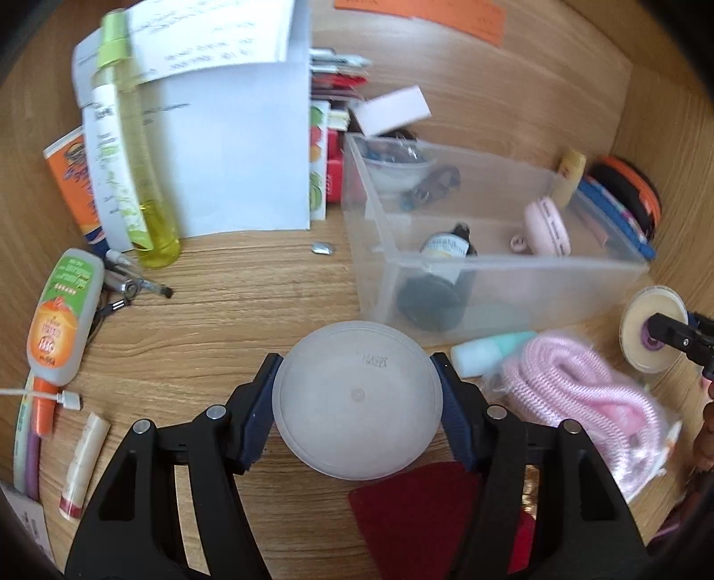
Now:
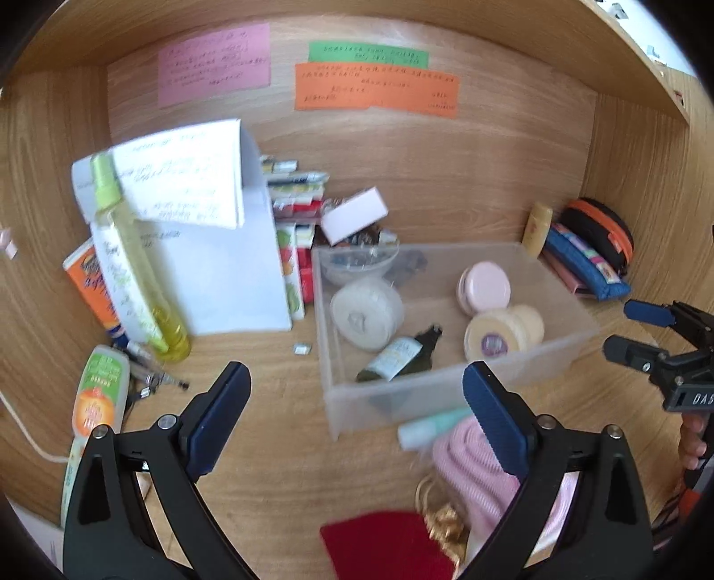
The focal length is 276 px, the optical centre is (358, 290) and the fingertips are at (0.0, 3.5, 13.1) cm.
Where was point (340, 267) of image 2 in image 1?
[375, 161]
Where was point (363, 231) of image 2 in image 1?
[401, 131]
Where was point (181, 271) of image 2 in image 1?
[183, 152]
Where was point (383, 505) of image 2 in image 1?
[434, 455]
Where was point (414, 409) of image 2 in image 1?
[470, 329]
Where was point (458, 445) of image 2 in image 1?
[536, 367]
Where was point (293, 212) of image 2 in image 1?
[331, 85]
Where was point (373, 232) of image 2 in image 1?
[410, 135]
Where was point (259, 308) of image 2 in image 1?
[275, 200]
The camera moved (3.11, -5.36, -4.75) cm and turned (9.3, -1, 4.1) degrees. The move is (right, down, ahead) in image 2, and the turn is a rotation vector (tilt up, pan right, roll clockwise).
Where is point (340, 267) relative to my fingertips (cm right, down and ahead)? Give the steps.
In image 1: (375, 161)
Lens distortion: too large to triangulate
Depth ~ 28.7 cm
Right of the camera = (x - centre x) * depth / focal length = (340 - 358) * 28.7 / 276 = -1.9 cm
Down from the camera = (y - centre y) * depth / focal length = (267 - 290) * 28.7 / 276 = -2.4 cm
Offset = (right, down, depth) - fingertips = (-1.9, -2.4, 28.7) - (0.0, 3.5, 13.1) = (-1.9, -5.9, 15.6) cm
Between the fingers? no
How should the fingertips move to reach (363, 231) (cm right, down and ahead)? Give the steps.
In image 1: (401, 131)
Lens distortion: too large to triangulate
Depth ~ 31.9 cm
Right of the camera = (x - centre x) * depth / focal length = (363 - 358) * 31.9 / 276 = 0.6 cm
Down from the camera = (y - centre y) * depth / focal length = (231 - 290) * 31.9 / 276 = -6.8 cm
Offset = (right, down, depth) - fingertips = (0.6, -6.8, 31.9) - (0.0, 3.5, 13.1) = (0.6, -10.3, 18.8) cm
Between the fingers? no
